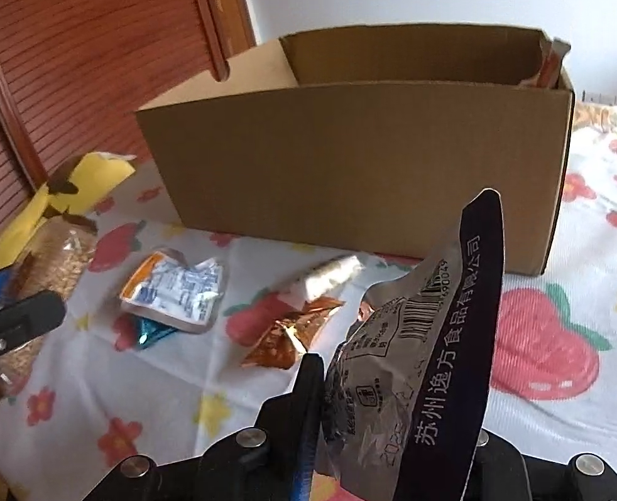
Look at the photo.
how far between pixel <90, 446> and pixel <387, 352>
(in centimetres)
20.9

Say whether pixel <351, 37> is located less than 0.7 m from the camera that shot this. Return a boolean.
true

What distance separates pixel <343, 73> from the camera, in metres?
0.412

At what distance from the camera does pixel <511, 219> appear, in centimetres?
19.5

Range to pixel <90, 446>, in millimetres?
189

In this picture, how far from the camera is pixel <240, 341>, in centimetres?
23.1

